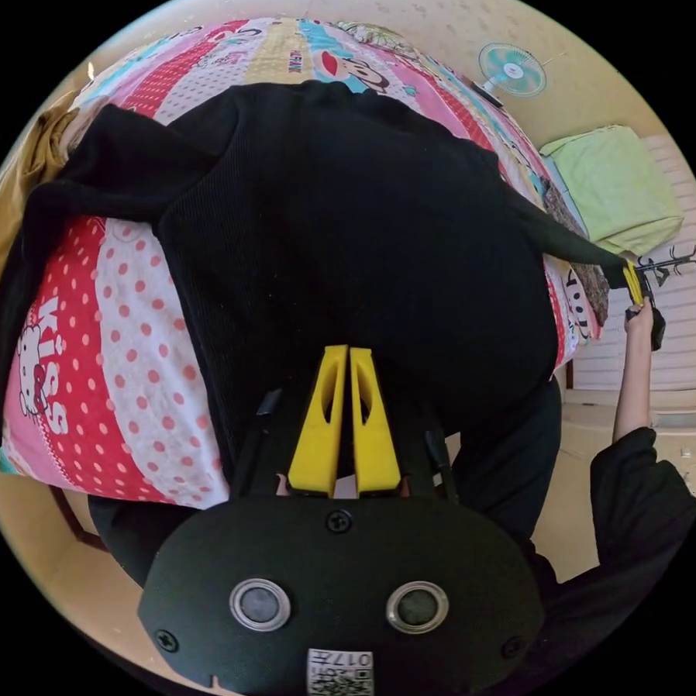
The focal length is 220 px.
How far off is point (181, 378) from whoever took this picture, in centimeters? Approx. 10.4 cm.
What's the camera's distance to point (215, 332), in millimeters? Approx. 105 mm.
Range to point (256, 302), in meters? Approx. 0.118 m.
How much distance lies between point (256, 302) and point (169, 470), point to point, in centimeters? Approx. 12.7 cm.
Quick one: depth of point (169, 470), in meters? Approx. 0.101 m.
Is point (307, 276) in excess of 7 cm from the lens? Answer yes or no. Yes.
